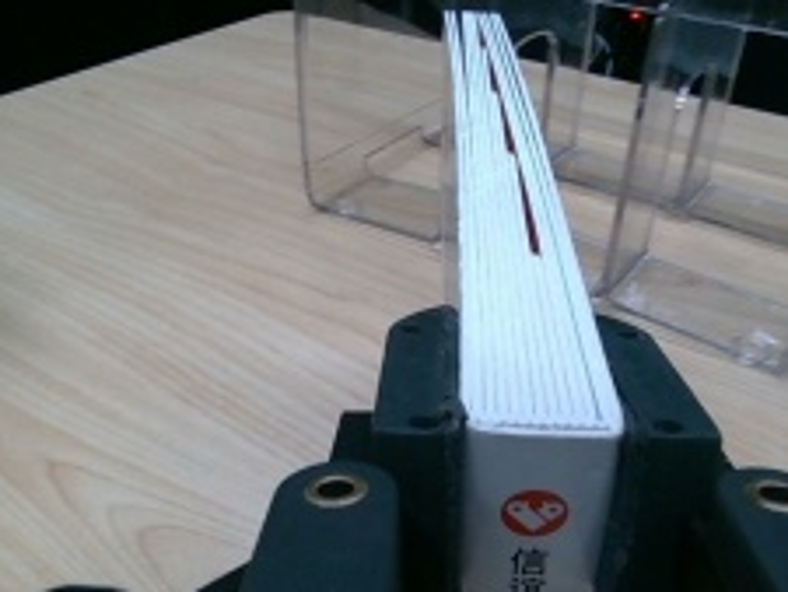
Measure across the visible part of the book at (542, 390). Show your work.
Real size ≈ 1.6 cm
Opposite edges: (462, 390), (616, 390)
Size in pixels = 616 - 462 = 154 px
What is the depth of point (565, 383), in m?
0.082
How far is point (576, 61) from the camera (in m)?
0.396
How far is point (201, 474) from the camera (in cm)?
24.4
